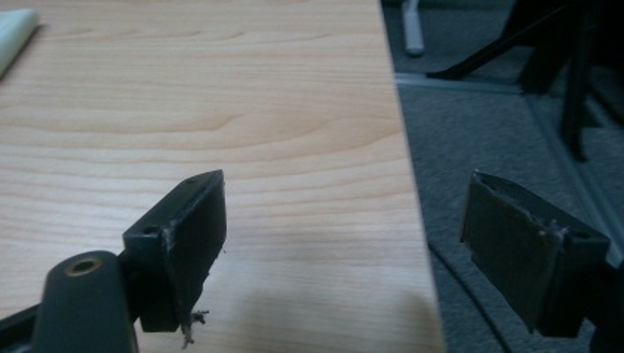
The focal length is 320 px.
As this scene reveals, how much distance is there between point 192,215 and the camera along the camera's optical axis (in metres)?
0.075

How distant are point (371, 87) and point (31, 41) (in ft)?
0.820

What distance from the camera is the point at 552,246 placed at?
64 millimetres

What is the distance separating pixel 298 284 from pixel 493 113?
112.8cm

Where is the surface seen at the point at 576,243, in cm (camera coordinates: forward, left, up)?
(6.2, -5.1, -1.3)

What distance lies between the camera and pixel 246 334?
0.355 feet

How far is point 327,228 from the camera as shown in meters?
0.136

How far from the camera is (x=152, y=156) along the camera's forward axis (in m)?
0.162

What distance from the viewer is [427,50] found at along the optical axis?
1246mm

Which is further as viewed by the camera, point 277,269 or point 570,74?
point 570,74

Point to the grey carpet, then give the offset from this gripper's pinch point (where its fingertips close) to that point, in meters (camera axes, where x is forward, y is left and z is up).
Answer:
(477, 147), offset (0.832, -0.483, 0.091)

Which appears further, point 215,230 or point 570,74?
point 570,74

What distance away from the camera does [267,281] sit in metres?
0.120

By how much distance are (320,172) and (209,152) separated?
0.191 feet

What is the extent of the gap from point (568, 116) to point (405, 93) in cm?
48.8

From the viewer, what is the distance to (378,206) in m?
0.143

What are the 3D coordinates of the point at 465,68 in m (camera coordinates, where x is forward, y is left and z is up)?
(1.112, -0.539, 0.377)

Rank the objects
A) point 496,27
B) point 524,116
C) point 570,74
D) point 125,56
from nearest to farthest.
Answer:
point 125,56, point 570,74, point 524,116, point 496,27
